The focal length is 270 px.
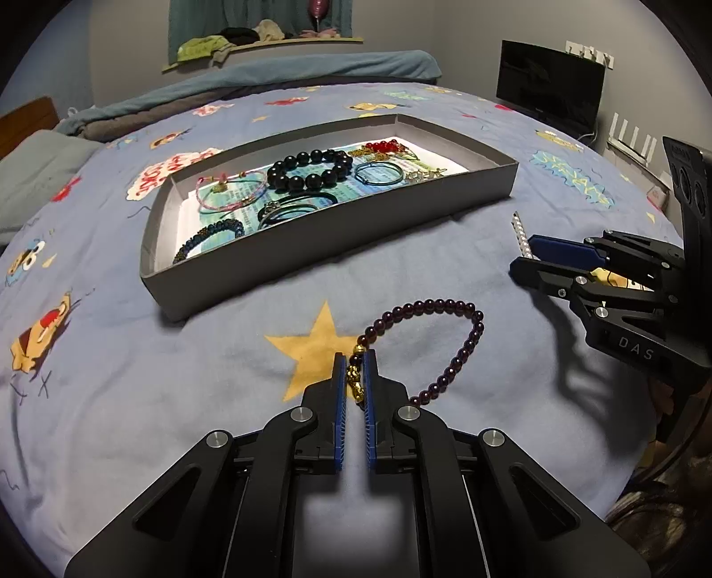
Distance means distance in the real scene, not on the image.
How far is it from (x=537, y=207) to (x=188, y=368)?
0.951 ft

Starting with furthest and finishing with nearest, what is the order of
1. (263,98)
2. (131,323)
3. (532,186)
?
1. (263,98)
2. (532,186)
3. (131,323)

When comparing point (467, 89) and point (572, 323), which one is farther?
point (467, 89)

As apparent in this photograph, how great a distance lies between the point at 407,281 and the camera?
0.149 m

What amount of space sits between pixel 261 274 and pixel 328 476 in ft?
0.347

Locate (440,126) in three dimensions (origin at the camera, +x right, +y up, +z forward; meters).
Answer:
(0.096, 0.189, 0.260)

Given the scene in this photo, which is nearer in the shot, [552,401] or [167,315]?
[552,401]

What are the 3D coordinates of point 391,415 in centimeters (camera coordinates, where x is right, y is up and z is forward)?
(1.1, -3.8, 7.9)

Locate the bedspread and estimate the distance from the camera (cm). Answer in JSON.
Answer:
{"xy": [134, 377], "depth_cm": 10.4}

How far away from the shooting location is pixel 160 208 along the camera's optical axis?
0.185 meters

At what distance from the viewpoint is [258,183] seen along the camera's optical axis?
245mm

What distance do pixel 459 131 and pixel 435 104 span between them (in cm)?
29.5

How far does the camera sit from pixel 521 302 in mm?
139

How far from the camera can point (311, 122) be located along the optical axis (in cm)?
41.0

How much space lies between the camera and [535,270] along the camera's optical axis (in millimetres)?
136

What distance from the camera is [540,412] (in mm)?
105

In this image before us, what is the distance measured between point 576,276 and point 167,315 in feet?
0.755

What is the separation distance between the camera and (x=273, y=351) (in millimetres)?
123

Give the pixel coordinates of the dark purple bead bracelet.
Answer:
[450,342]
